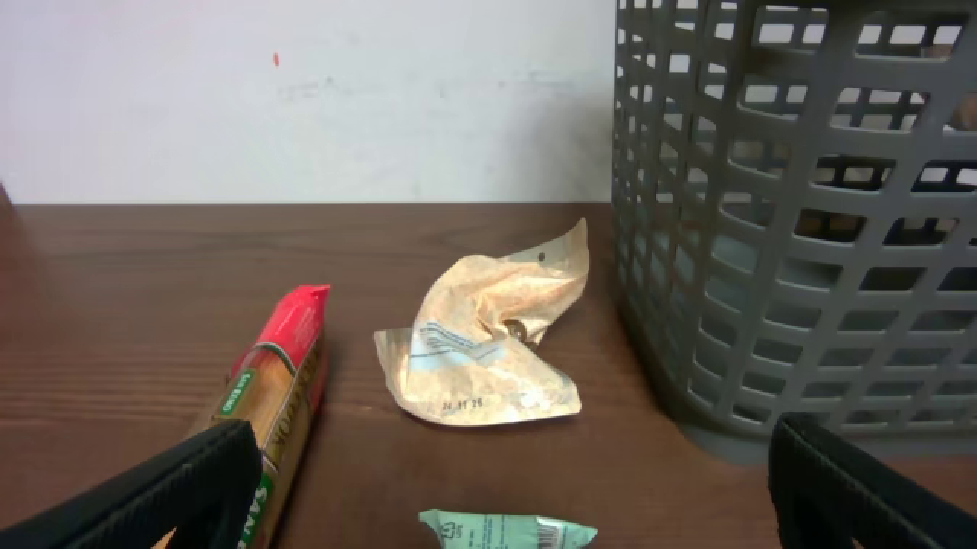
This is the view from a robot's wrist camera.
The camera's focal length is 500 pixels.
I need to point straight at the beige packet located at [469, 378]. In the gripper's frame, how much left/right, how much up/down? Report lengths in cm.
The alignment correction needed for the beige packet located at [469, 378] in the gripper frame is 1.3 cm to the left and 11.6 cm down.
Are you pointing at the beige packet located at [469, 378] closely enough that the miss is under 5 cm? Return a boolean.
False
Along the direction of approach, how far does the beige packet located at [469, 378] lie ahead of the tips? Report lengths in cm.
The beige packet located at [469, 378] lies ahead of the gripper tips, along the gripper axis, by 17.2 cm.
